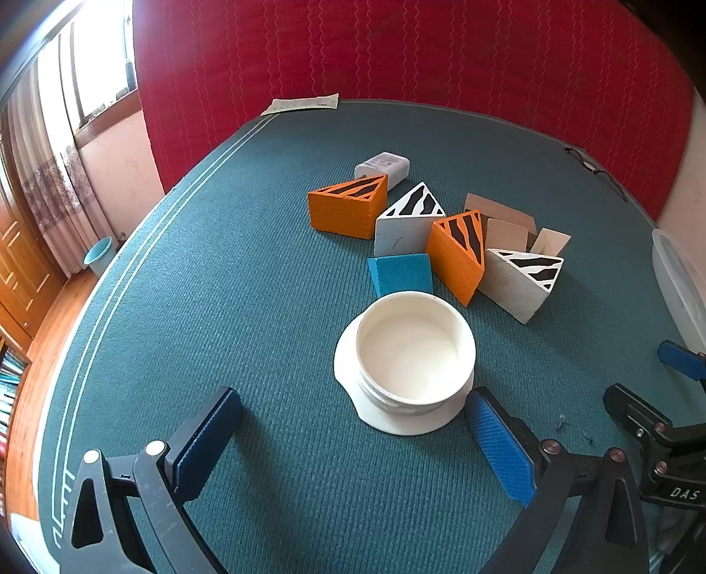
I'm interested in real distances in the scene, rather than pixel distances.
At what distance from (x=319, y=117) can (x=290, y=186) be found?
245 mm

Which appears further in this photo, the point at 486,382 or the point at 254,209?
the point at 254,209

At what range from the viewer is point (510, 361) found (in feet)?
0.396

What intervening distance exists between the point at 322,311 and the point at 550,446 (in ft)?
0.384

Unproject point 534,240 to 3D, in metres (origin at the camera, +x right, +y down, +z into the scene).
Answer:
(0.131, -0.052, 0.163)

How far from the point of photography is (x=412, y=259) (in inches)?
5.31

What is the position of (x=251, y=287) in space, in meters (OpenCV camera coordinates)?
(-0.059, -0.014, 0.149)

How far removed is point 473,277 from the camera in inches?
4.90

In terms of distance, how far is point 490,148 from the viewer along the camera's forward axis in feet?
0.968

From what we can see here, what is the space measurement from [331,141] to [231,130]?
1.462ft

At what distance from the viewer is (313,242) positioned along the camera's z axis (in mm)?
170

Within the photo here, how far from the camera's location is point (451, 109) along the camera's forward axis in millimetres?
426

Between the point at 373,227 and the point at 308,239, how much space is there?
0.140 ft

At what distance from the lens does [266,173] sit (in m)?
0.235

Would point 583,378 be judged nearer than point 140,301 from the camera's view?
Yes

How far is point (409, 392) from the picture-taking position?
9.7 centimetres

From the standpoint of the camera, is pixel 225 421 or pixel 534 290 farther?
pixel 534 290

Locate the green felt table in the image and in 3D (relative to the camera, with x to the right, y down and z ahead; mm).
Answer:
(246, 265), at (-68, -29, 159)

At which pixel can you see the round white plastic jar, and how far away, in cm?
[412,358], 10.5 cm
